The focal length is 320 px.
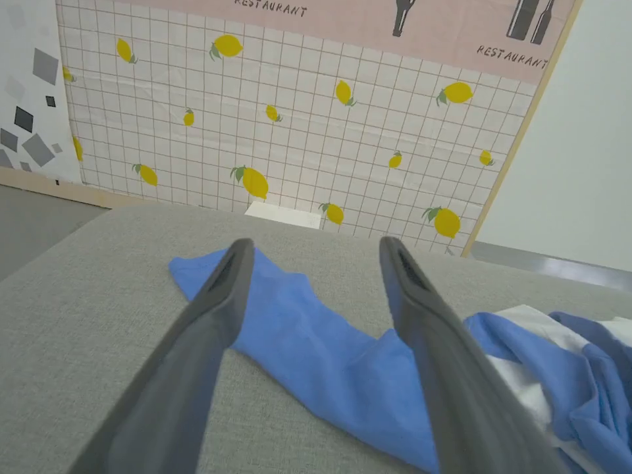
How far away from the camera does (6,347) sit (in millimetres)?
241

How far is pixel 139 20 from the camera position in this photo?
76.9 centimetres

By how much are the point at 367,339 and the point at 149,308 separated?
20.4 centimetres

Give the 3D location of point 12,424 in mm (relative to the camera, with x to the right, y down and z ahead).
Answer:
(-198, 123, 196)

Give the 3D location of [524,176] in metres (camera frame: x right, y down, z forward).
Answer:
(0.695, -0.205, 1.085)

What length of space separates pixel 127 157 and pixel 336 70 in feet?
2.237

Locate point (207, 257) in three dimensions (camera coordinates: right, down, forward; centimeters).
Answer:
(-12.3, 2.2, 36.3)

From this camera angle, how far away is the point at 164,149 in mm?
943

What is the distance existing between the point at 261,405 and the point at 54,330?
0.188m

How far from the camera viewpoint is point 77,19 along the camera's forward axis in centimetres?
77.3

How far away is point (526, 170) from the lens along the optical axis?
107.5 cm

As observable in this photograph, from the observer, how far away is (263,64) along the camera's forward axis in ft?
2.652

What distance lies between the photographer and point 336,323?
30.8cm

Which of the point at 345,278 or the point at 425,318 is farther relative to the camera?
the point at 345,278

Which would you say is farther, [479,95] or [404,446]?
[479,95]

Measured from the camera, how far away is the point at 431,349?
77 millimetres

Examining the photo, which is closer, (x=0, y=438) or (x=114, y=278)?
(x=0, y=438)

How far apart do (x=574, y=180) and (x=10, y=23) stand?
1763mm

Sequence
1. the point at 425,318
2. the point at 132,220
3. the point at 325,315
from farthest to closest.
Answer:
the point at 132,220, the point at 325,315, the point at 425,318

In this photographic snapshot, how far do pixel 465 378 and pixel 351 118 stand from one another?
870mm

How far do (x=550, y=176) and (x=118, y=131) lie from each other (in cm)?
138.2

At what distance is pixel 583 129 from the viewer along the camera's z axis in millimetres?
995

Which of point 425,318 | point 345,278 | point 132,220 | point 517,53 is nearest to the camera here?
point 425,318
